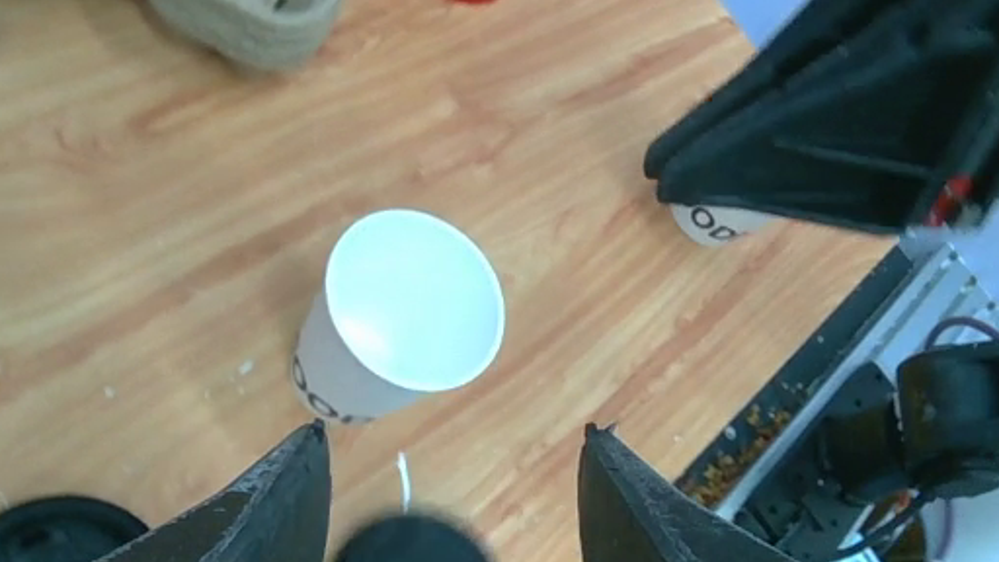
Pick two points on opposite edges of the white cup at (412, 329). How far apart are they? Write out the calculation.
Physical size ≈ 8.4 cm
Endpoints: (319, 294), (490, 360)
Apparent size = √((490 - 319)² + (360 - 294)²) = 183 px
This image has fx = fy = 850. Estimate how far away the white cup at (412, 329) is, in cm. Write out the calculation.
Distance from the camera = focal length × physical size / apparent size = 850 × 8.4 / 183 = 39.0 cm
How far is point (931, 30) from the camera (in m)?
0.224
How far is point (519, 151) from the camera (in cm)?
60.1
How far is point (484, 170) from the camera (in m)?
0.579
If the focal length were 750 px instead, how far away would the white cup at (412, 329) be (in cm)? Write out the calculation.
Distance from the camera = focal length × physical size / apparent size = 750 × 8.4 / 183 = 34.4 cm
